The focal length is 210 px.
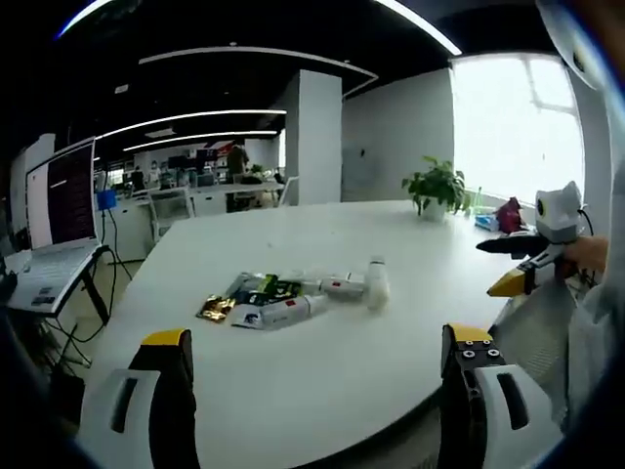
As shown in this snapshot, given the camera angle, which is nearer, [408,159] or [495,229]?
[495,229]

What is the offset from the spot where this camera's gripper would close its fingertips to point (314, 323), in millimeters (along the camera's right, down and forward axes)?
(-2, 101, 203)

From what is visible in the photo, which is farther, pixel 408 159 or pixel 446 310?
pixel 408 159

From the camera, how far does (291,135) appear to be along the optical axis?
9.630 feet

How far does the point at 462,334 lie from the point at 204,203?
8.242ft

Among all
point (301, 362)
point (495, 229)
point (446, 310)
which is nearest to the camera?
point (301, 362)

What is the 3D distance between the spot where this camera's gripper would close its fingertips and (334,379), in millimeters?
169

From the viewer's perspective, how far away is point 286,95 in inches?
114.83

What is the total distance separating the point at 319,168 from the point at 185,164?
12.476 ft

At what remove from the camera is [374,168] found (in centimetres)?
328.9

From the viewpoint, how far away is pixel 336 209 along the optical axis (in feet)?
4.03

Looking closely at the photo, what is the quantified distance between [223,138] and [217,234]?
546.8 cm

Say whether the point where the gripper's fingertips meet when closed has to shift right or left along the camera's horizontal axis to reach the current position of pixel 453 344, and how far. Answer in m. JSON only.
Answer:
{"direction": "right", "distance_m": 0.071}

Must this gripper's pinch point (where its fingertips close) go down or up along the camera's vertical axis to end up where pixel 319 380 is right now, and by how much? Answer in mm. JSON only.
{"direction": "down", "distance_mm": 138}

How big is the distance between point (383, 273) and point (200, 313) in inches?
14.81

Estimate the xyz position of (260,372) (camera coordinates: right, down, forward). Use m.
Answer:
(-0.077, 0.186, 0.225)

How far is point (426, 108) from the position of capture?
2.18 metres

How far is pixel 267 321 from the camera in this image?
1.025 ft

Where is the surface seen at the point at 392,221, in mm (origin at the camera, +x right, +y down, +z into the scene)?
(371, -65, 983)

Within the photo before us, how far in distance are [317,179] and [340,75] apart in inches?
75.94

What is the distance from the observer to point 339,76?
2651 mm

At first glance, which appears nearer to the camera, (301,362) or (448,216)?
(301,362)

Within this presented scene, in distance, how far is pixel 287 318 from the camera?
1.064ft

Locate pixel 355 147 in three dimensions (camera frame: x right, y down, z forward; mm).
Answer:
(724, -1638, 3604)

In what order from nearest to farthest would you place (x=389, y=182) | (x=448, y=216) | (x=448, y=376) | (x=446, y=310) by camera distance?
(x=448, y=376)
(x=446, y=310)
(x=448, y=216)
(x=389, y=182)

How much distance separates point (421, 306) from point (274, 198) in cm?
380.2

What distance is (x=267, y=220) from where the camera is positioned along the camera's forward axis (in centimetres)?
98.0
